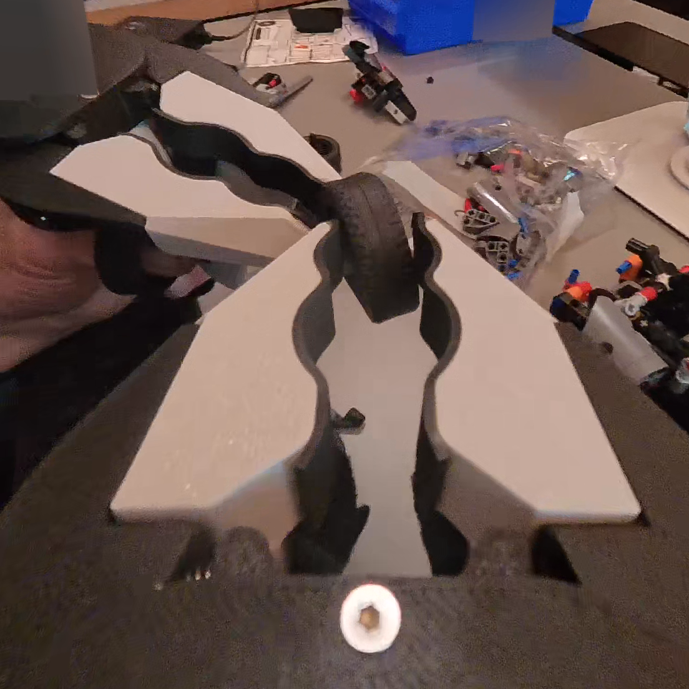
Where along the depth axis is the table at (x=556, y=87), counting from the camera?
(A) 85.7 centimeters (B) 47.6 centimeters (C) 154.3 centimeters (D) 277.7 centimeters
B
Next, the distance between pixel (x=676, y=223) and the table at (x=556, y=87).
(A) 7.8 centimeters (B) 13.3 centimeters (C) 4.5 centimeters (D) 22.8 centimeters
D
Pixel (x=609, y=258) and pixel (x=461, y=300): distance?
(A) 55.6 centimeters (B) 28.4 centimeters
B
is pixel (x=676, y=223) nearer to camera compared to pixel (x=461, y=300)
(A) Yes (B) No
B
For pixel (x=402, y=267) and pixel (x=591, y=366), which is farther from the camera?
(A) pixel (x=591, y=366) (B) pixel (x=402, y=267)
B
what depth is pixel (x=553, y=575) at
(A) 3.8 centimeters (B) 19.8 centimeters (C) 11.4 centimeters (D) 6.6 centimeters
D
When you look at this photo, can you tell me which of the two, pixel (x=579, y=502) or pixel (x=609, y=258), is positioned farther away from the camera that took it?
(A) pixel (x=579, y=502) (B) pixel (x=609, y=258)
B
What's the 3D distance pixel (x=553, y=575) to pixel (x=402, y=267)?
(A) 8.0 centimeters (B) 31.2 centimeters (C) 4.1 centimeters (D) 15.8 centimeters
A
